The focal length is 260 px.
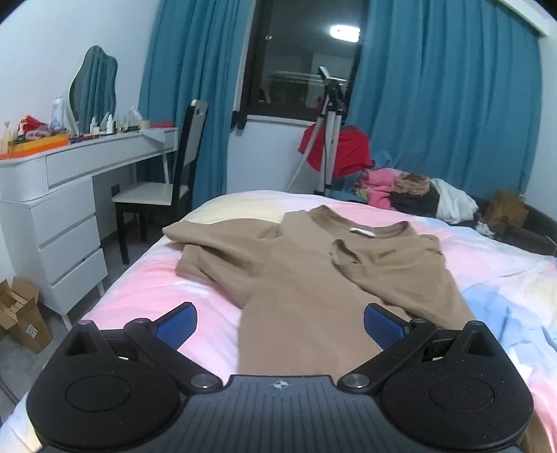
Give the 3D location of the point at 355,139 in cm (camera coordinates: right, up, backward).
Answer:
(38.6, 53.9, -123.7)

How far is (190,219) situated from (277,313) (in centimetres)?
32.3

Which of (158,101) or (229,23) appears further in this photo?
(158,101)

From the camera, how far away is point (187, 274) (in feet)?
1.138

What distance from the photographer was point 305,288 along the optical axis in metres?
0.332

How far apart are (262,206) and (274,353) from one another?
0.386 m

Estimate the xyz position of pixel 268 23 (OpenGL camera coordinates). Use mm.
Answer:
(-92, 1623, -1411)

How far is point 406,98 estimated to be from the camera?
4.382 ft

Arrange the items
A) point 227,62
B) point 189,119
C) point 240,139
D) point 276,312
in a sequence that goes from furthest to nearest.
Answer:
point 240,139
point 227,62
point 189,119
point 276,312

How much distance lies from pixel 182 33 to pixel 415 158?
184.3 cm

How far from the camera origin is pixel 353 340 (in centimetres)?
26.4

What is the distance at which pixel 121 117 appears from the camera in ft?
4.404

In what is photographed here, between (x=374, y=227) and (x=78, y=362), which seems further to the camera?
(x=374, y=227)

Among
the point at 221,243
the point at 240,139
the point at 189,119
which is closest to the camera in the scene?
the point at 221,243

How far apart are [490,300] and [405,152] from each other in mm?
1410

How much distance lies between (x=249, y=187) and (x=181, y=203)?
566mm

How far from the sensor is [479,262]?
47.3 centimetres

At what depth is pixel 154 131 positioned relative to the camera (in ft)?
4.095

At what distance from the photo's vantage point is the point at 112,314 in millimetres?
256

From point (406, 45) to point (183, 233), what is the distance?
1764 mm

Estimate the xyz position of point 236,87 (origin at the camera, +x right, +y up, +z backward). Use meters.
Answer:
(-0.301, 1.080, -1.549)

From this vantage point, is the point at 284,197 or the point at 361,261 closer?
the point at 361,261

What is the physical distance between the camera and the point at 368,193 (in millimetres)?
1359
